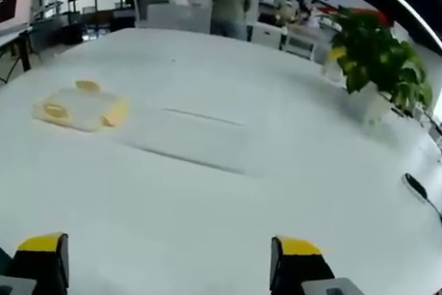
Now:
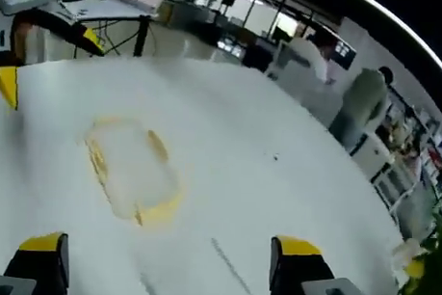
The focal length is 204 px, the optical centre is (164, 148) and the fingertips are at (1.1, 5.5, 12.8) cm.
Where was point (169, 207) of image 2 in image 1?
[122, 107]
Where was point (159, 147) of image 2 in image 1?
[90, 87]
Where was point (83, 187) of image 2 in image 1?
[54, 138]
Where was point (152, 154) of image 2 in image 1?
[88, 94]
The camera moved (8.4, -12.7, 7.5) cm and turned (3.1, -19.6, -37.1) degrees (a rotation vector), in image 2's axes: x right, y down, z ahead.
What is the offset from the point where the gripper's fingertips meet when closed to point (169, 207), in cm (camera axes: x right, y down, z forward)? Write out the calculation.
Match in image 1: (122, 107)
Lens distortion: small
Corrected for the turn = (122, 107) rotated by (-3.1, 19.6, 37.1) degrees = (218, 122)
Disparity in y = 122 - 207 = -85 px
Pixels from centre = 122 - 148 = -26 px
Depth = (focal length · move down - pixels from centre · move ahead) / disparity = (204 · (-12.7) - (-26) · 7.5) / (-85) = (-2590.8 - (-195)) / (-85) = -2395.8 / (-85) = 28.2 cm
Right of the camera ≈ 0.6 cm
Down from the camera ≈ 8.3 cm
From the fingertips = (right, down, depth) - fingertips = (0.6, 8.3, 28.2) - (1.1, 5.5, 12.8) = (-0.5, 2.8, 15.4) cm
Between the fingers? no
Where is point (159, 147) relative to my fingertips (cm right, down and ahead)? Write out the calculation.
Match in image 1: (90, 87)
Lens distortion: too large to triangulate
Depth by eye ≈ 33.7 cm
Right of the camera = (x - centre x) · depth / focal length = (159 - 164) · 33.7 / 204 = -0.8 cm
Down from the camera = (y - centre y) · depth / focal length = (147 - 148) · 33.7 / 204 = -0.2 cm
From the fingertips = (right, down, depth) - fingertips = (-0.8, -0.2, 33.7) - (1.1, 5.5, 12.8) = (-1.9, -5.7, 20.9) cm
Between the fingers? no
